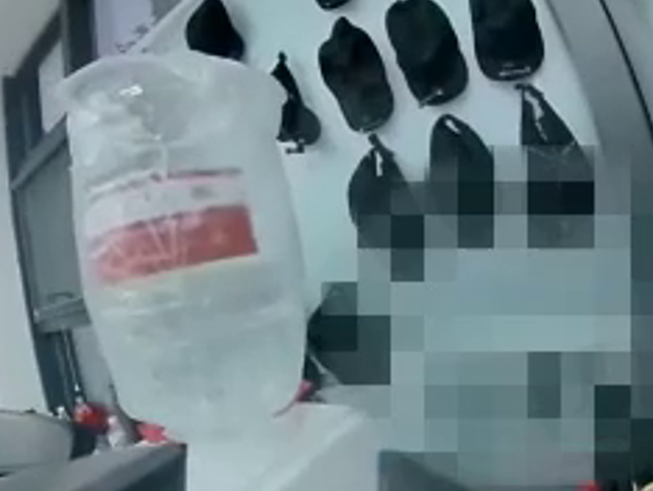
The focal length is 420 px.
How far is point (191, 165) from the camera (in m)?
0.432
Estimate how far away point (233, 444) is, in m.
0.460
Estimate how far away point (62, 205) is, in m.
1.879
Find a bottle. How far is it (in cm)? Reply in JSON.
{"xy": [179, 191], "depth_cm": 43.0}
